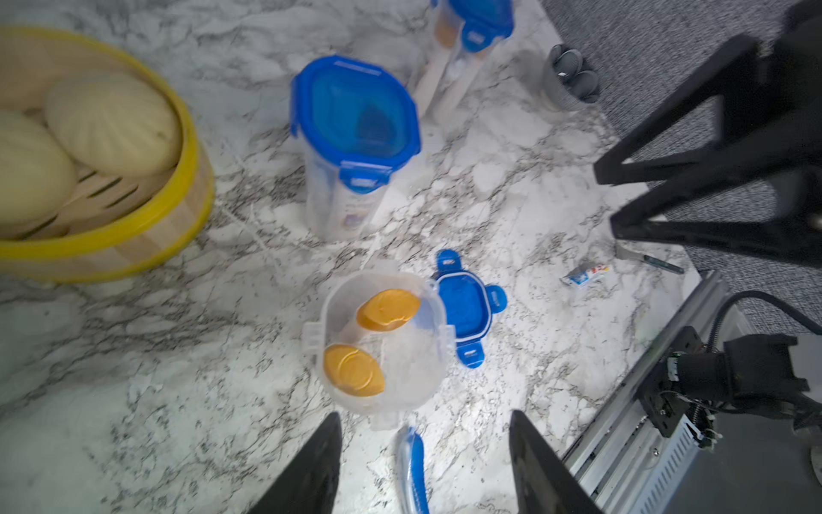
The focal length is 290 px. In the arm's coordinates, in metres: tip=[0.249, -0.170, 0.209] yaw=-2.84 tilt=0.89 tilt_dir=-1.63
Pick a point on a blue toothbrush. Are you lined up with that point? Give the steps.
Blue toothbrush: at (413, 467)
Where the gripper would land if lowered straight down: (336, 390)
Offset right in the picture ~ 0.072 m
Offset up in the picture ~ -0.061 m
Picture right, in the arm's axes = (cos(yaw), sin(yaw)) = (cos(-2.84), sin(-2.84)) = (-0.955, -0.297)
Picture up, in the arm's axes = (-sin(yaw), cos(yaw)) = (0.297, -0.955)
Move = offset right * picture right + offset up * picture up = 0.072 * (-0.955, -0.297) + (-0.061) * (0.297, -0.955) = (-0.087, 0.037) m
Goal = tip + move = (0.249, -0.170) + (-0.087, 0.037) = (0.162, -0.133) m
Length of the move = sqrt((-0.087)**2 + 0.037**2) = 0.095 m
Lined up (within 0.02 m)? 0.095 >= 0.02, so no
